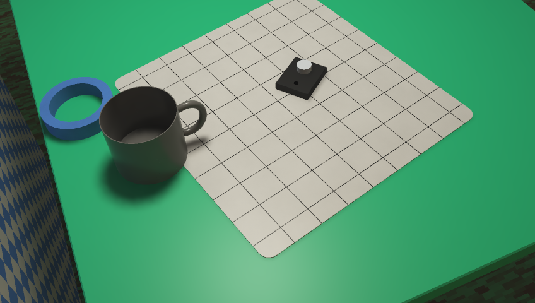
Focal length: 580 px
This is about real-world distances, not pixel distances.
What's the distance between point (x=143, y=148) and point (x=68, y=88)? roughly 22.6 cm
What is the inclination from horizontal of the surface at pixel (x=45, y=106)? roughly 0 degrees
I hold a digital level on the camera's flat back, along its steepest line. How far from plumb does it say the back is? roughly 51 degrees
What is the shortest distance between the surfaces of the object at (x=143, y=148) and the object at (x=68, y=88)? roughly 4.3 cm
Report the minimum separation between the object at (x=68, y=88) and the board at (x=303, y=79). roughly 23.5 cm
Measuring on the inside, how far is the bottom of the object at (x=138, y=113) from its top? roughly 7.4 cm
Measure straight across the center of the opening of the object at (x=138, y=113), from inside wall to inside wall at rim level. roughly 9.6 cm
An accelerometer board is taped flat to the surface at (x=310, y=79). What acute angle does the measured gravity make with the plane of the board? roughly 90 degrees
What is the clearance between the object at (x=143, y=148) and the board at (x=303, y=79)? roughly 12.7 cm
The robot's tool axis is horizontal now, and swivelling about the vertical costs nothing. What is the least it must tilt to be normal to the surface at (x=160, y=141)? roughly 0 degrees
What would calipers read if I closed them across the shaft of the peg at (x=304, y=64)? roughly 2.2 cm
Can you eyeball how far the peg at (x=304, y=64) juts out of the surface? roughly 0.9 cm
